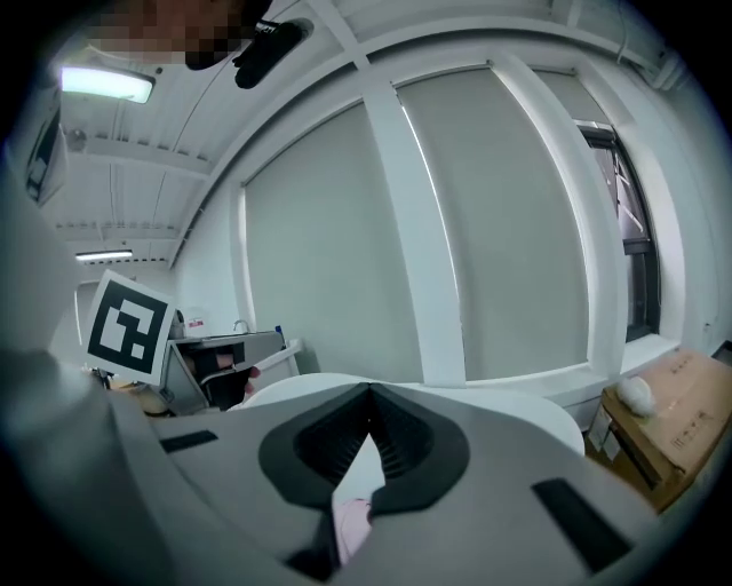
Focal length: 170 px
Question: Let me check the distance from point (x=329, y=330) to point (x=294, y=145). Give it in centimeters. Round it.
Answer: That's roughly 167 centimeters.

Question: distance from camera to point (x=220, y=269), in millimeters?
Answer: The camera is 1538 millimeters from point (x=220, y=269).

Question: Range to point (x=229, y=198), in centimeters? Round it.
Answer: I'd estimate 139 centimeters.

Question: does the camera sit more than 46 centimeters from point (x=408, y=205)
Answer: Yes

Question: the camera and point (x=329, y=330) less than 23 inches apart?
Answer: No

